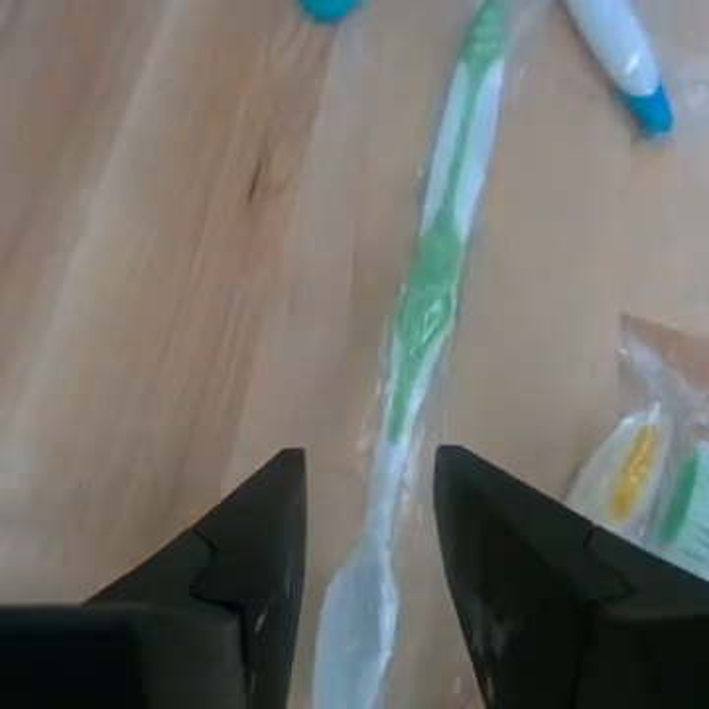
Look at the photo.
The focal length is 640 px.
Q: Does reaching the green toothbrush @ x=424, y=323 mean moving the hand left or right?
A: right
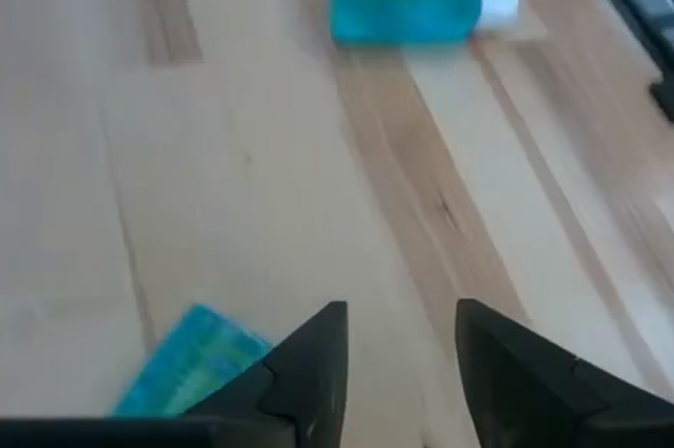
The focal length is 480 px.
Q: Does reaching the small teal packet @ x=189, y=362 mean moving the hand left or right?
A: left
